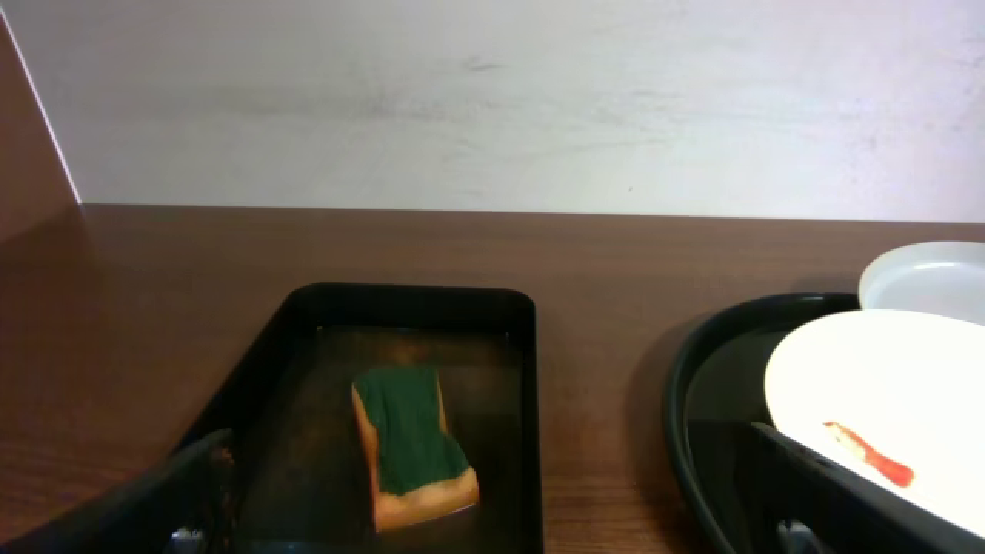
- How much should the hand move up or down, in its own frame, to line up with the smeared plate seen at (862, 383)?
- 0.144 metres down
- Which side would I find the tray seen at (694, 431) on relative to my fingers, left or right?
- right
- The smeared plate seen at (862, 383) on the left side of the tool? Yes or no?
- no
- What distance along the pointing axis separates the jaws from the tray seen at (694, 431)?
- 0.170 metres
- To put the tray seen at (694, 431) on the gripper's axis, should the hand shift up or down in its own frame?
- down
